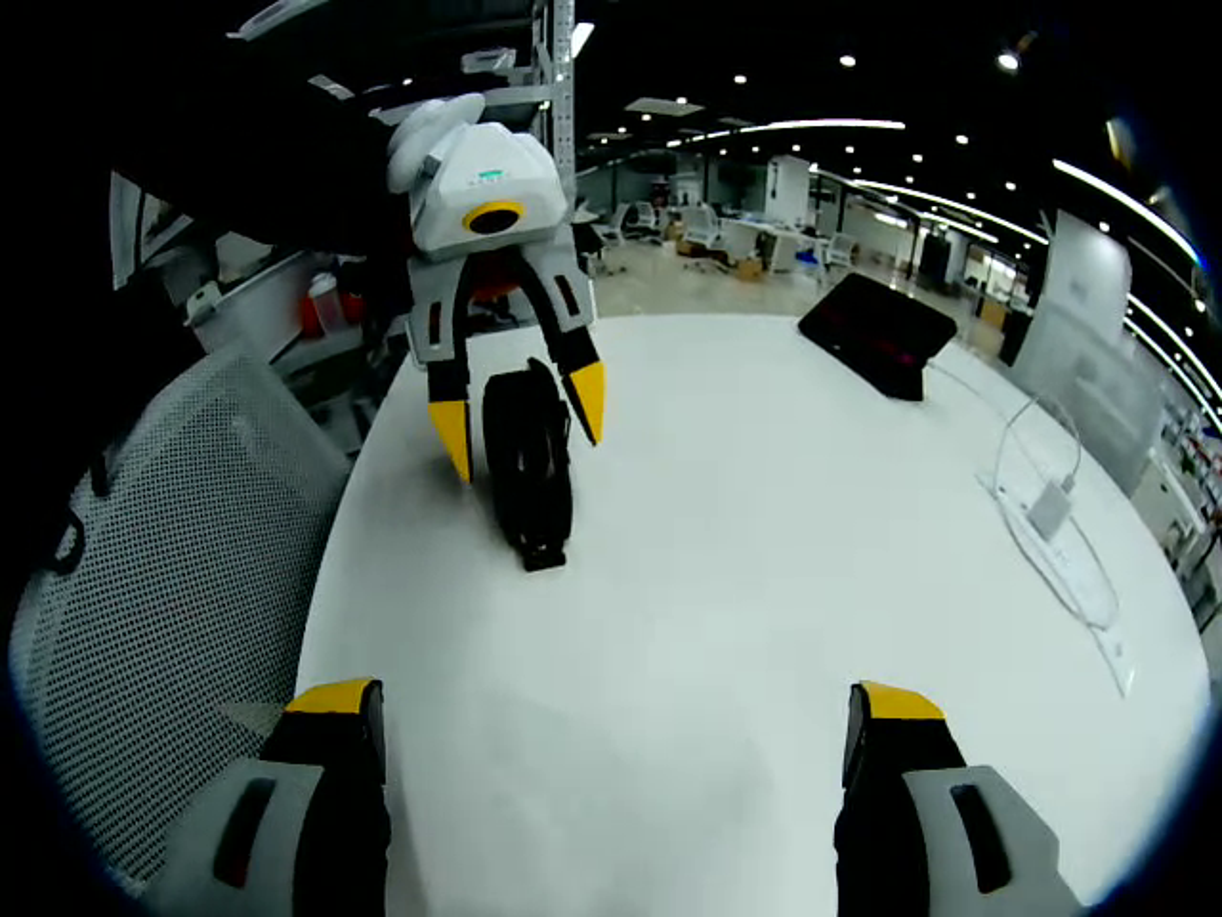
What's the overall length of the black tape measure?
a) 115mm
b) 76mm
c) 172mm
d) 258mm
a

Can you tell how far the black tape measure is from the camera?
a) 69mm
b) 122mm
c) 217mm
c

